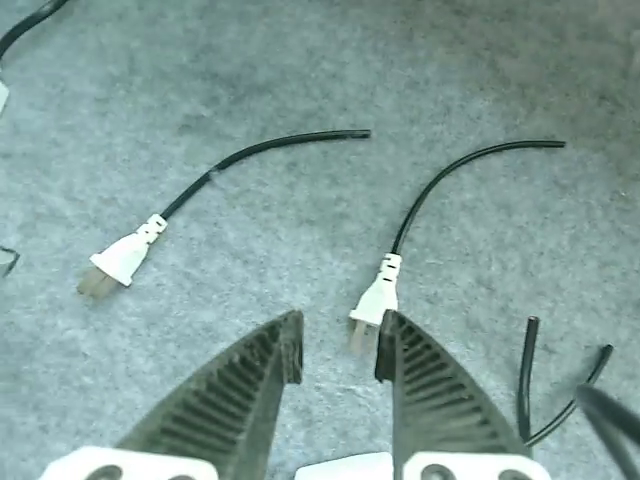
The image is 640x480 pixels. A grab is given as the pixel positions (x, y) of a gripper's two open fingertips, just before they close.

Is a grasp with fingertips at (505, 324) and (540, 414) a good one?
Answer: No

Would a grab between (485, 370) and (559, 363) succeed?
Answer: Yes

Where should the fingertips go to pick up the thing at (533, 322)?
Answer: [[496, 370], [548, 369]]

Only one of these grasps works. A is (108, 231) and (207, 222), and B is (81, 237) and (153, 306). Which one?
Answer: B

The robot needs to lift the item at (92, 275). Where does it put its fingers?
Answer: [[129, 221], [165, 250]]

